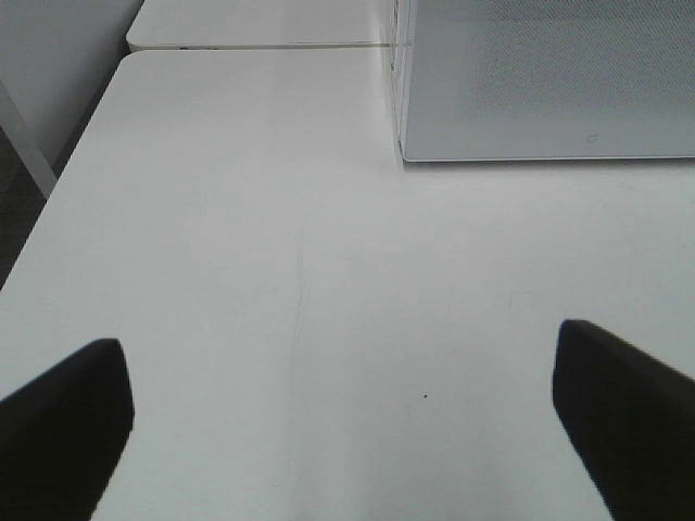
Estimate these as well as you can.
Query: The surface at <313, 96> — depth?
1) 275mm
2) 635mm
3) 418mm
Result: 2) 635mm
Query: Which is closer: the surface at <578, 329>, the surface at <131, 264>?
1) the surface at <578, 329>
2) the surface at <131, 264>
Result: 1) the surface at <578, 329>
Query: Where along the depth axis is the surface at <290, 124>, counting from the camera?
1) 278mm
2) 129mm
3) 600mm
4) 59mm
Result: 3) 600mm
